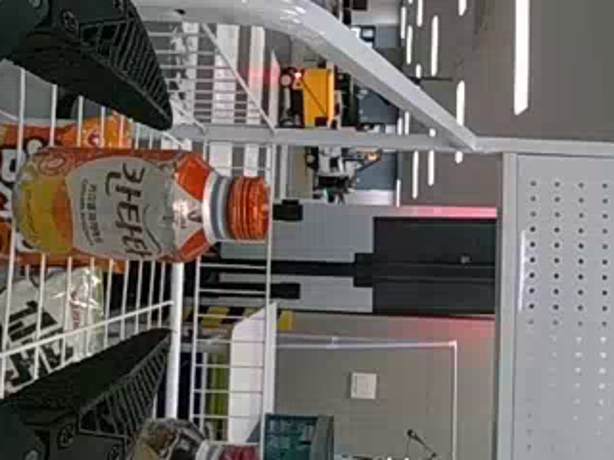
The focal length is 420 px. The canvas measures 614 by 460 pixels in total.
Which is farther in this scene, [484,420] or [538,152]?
[484,420]

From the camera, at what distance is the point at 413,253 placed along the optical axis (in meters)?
1.400

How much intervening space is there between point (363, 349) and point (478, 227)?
917 mm

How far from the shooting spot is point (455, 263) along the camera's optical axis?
1.360m

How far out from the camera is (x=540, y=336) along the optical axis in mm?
410

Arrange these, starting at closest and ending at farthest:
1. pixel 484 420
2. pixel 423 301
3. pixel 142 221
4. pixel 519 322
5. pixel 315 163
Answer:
pixel 142 221
pixel 519 322
pixel 423 301
pixel 484 420
pixel 315 163

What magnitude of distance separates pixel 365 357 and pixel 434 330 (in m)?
0.360

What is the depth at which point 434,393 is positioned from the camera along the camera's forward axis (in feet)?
6.361

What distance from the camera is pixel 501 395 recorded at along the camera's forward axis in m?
0.410

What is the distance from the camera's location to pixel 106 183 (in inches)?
8.89

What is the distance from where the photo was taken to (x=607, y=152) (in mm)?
410

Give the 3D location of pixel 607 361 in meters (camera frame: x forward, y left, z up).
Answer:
(0.403, -0.308, -0.135)

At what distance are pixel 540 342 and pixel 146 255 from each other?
384 mm

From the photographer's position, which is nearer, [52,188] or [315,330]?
[52,188]

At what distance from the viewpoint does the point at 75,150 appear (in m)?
0.239

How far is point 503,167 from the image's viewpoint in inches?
16.61

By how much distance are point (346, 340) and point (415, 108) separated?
182.8 centimetres

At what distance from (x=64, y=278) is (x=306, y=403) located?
5.885 ft

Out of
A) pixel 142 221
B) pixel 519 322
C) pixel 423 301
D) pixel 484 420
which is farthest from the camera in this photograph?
pixel 484 420

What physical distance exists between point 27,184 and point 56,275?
23.9 cm

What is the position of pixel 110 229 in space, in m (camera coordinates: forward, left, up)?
(0.227, 0.104, 0.001)

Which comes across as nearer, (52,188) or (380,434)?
(52,188)

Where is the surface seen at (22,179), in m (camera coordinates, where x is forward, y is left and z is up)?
(0.232, 0.153, 0.027)
